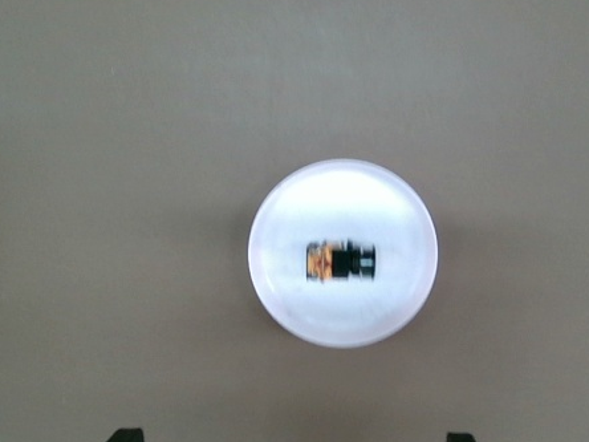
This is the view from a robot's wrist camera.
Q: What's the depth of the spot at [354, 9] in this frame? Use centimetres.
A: 48.7 cm
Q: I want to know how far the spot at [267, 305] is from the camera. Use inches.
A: 20.3 in
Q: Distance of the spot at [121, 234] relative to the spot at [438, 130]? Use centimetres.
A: 33.3 cm
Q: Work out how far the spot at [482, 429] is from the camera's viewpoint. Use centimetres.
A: 53.4 cm
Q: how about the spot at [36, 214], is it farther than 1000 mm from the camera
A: nope
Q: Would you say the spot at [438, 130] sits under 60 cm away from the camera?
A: yep
